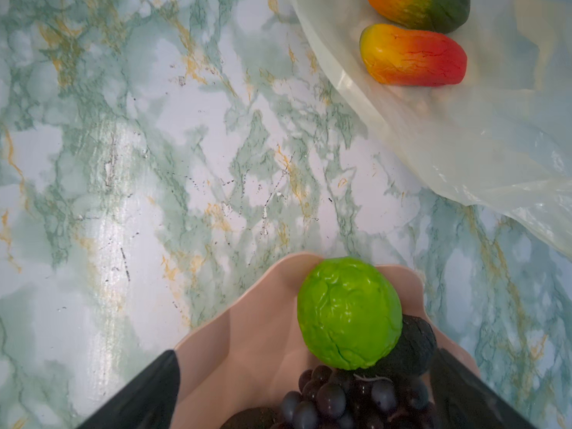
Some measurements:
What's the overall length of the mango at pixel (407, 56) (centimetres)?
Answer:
11.7
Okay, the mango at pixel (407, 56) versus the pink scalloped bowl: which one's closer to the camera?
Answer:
pink scalloped bowl
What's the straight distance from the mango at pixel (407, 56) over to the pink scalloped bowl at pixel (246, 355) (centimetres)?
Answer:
30.5
